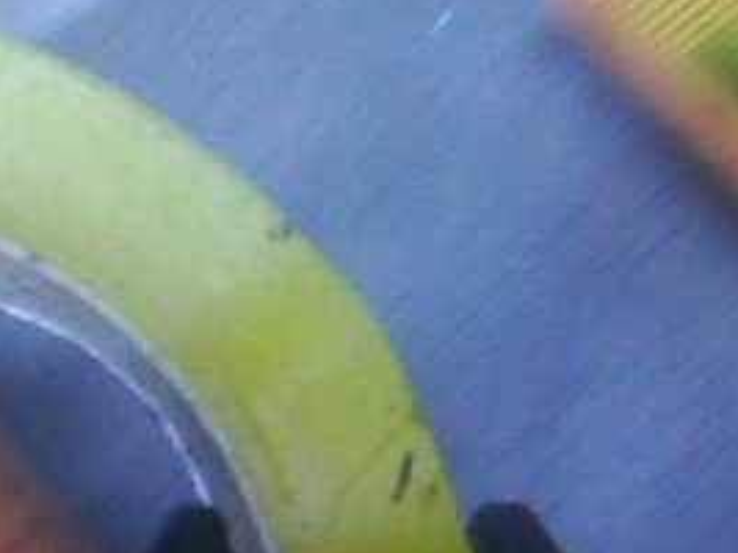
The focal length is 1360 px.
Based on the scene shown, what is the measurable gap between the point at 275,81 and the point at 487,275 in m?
0.100

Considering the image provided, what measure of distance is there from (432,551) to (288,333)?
1.9 centimetres

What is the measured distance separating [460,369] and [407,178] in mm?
68

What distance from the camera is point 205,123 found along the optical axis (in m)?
0.439

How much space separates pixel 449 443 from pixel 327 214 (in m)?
0.084

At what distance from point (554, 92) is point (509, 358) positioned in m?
0.096

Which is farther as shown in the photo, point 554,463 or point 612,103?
point 612,103

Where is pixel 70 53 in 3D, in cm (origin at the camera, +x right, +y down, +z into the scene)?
(-10.0, -7.4, 45.4)

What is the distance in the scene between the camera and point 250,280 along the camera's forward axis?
0.326 ft

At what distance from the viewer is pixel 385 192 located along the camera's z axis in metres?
0.424

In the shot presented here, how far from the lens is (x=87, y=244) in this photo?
0.097 meters

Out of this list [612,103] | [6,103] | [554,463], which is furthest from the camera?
[612,103]

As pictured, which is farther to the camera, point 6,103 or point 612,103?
point 612,103

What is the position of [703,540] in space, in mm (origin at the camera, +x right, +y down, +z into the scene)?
(89, 71, 366)

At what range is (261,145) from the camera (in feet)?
1.424

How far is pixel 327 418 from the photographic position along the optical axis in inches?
3.89

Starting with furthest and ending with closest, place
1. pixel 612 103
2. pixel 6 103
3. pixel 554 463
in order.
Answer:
pixel 612 103, pixel 554 463, pixel 6 103

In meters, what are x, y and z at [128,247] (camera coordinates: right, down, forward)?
(-0.017, -0.002, 0.098)

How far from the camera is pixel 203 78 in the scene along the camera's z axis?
448 mm

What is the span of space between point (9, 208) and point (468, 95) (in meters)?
0.354

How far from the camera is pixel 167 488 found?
0.378 m

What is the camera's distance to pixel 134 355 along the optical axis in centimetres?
9.8
